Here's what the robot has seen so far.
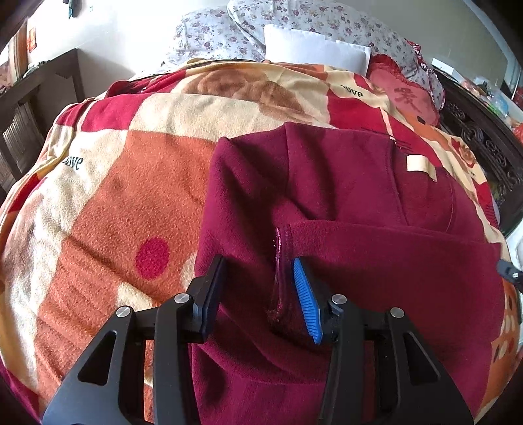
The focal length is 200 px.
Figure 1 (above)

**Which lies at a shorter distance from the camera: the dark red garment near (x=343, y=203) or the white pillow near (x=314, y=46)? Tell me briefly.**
The dark red garment is closest.

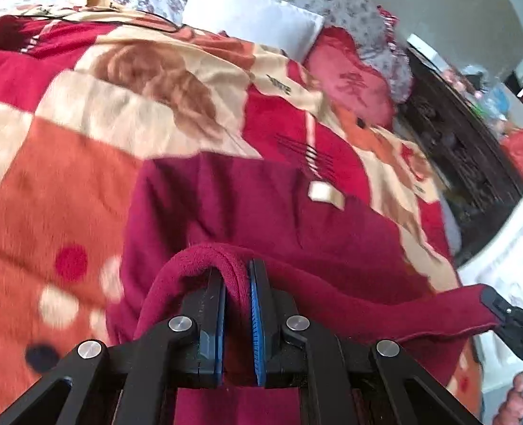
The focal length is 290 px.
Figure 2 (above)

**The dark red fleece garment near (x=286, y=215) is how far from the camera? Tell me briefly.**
It's about 30.5 cm away.

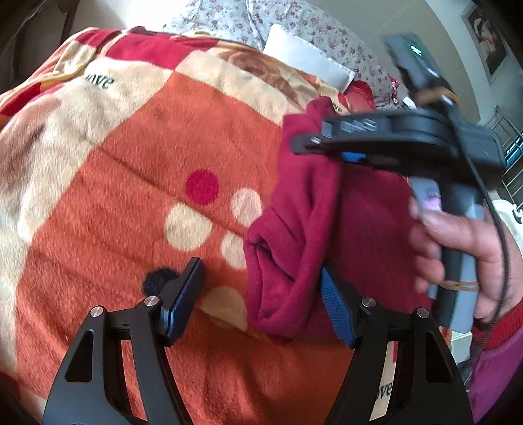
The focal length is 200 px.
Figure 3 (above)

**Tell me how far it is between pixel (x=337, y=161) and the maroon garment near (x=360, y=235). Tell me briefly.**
6.4 cm

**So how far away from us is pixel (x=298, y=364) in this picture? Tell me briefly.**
Roughly 11.4 cm.

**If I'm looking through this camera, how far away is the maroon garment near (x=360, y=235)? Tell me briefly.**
It's 15.4 cm away.

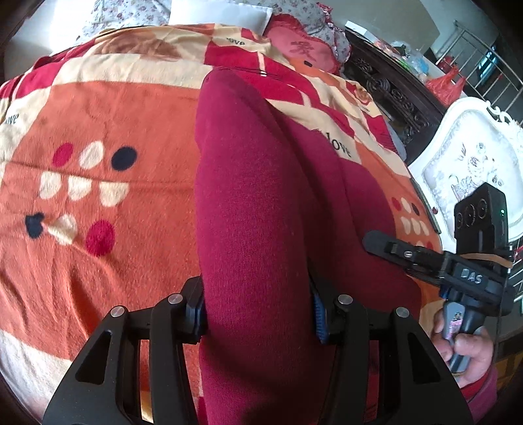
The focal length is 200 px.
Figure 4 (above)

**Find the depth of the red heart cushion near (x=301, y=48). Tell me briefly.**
It's 63.5 cm away.

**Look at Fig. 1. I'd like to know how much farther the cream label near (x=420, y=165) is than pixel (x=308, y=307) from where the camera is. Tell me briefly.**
I'd say 7.4 cm.

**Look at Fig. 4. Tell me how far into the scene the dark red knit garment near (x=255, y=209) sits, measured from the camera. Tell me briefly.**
Somewhere near 8.4 cm.

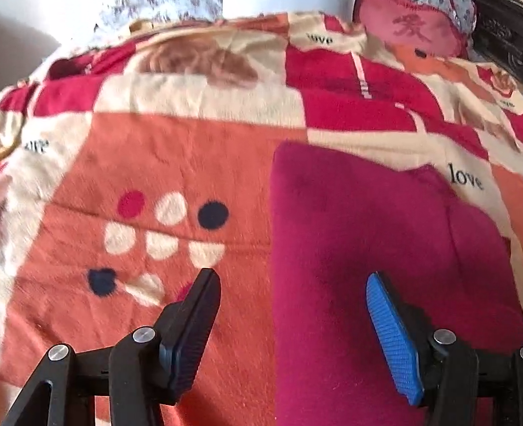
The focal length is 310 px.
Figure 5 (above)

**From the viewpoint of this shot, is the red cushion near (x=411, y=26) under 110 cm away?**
yep

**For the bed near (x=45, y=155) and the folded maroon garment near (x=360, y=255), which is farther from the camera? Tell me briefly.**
It would be the bed.

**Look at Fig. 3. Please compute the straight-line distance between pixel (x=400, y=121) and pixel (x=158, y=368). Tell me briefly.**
My estimate is 14.8 cm.

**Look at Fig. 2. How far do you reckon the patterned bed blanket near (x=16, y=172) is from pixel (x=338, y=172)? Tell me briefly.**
I get 46.9 cm.

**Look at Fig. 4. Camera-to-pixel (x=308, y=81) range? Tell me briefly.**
That's 41.0 cm.

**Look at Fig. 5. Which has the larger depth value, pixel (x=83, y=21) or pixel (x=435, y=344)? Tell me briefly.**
Pixel (x=83, y=21) sits farther back.

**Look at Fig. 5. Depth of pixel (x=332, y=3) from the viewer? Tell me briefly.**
About 70.5 cm.

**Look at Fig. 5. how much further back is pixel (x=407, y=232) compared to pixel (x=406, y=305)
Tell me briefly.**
Around 10.4 cm, I think.

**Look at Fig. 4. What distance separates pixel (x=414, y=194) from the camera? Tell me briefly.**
Close to 38.7 cm.

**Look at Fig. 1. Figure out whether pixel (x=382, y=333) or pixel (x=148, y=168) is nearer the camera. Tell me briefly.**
The nearer one is pixel (x=382, y=333).

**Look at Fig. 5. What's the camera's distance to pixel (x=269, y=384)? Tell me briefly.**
18.7 cm.

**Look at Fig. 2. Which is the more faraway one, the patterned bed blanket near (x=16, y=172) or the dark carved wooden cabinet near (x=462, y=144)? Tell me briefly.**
The dark carved wooden cabinet is further.

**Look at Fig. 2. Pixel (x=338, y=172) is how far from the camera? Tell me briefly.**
The camera is 49.8 cm from pixel (x=338, y=172).

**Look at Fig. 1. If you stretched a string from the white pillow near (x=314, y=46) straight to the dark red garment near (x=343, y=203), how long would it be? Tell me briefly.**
65.8 cm

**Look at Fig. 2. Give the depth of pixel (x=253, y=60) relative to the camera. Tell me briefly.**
It's 49.5 cm away.

